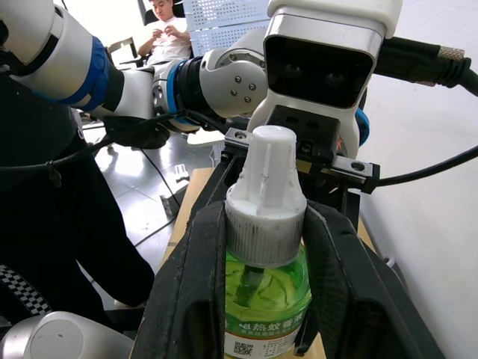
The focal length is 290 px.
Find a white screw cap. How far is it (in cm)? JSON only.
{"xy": [266, 203], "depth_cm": 8.6}
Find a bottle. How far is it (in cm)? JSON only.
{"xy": [267, 301], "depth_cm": 10.5}
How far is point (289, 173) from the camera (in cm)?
8.9
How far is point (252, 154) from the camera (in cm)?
8.9
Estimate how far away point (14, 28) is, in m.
0.186
